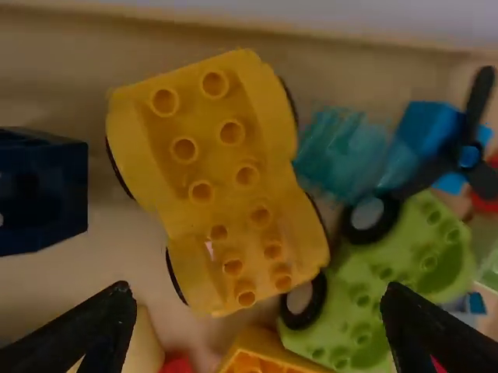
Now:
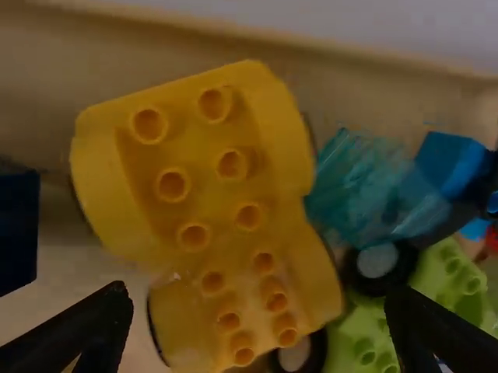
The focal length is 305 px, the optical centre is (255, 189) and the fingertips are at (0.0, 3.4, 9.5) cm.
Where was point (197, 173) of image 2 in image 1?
[203, 140]
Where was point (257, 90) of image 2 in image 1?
[248, 71]
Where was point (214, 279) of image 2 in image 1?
[220, 231]
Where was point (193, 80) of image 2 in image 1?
[197, 65]
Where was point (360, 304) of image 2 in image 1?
[354, 252]
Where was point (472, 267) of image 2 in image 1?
[453, 220]
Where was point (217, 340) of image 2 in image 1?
[225, 284]
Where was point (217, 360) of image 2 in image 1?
[226, 301]
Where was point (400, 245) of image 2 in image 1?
[384, 200]
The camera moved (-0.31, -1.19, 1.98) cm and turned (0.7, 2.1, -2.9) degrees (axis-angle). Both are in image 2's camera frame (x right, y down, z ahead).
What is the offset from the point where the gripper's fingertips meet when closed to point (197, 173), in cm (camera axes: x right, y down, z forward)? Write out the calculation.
Match in image 1: (203, 140)
Lens distortion: small
Without the rotation = (203, 140) rotated by (-0.7, -2.1, 2.9) degrees = (194, 141)
Disparity in y = 141 - 173 = -32 px
Pixels from centre = 141 - 189 = -48 px
Depth = (focal length * move down - pixels from centre * move ahead) / disparity = (305 * (-1.19) - (-48) * 1.98) / (-32) = (-362.95 - (-95.04)) / (-32) = -267.91 / (-32) = 8.4 cm
Right of the camera = (x - centre x) * depth / focal length = (197 - 255) * 8.4 / 305 = -1.6 cm
Down from the camera = (y - centre y) * depth / focal length = (173 - 189) * 8.4 / 305 = -0.4 cm
From the fingertips = (right, down, depth) - fingertips = (-1.6, -0.4, 8.4) - (0.0, 3.4, 9.5) = (-1.6, -3.8, -1.1) cm
Between the fingers? no
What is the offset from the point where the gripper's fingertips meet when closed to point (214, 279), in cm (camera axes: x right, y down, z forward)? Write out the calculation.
Match in image 1: (220, 231)
Lens distortion: small
Without the rotation = (220, 231) rotated by (-0.7, -2.1, 2.9) degrees = (206, 233)
Disparity in y = 233 - 279 = -46 px
Pixels from centre = 233 - 189 = 44 px
Depth = (focal length * move down - pixels from centre * move ahead) / disparity = (305 * (-1.19) - 44 * 1.98) / (-46) = (-362.95 - 87.12) / (-46) = -450.07 / (-46) = 9.8 cm
Right of the camera = (x - centre x) * depth / focal length = (214 - 255) * 9.8 / 305 = -1.3 cm
Down from the camera = (y - centre y) * depth / focal length = (279 - 189) * 9.8 / 305 = 2.9 cm
From the fingertips = (right, down, depth) - fingertips = (-1.3, 2.9, 9.8) - (0.0, 3.4, 9.5) = (-1.3, -0.5, 0.3) cm
Between the fingers? maybe
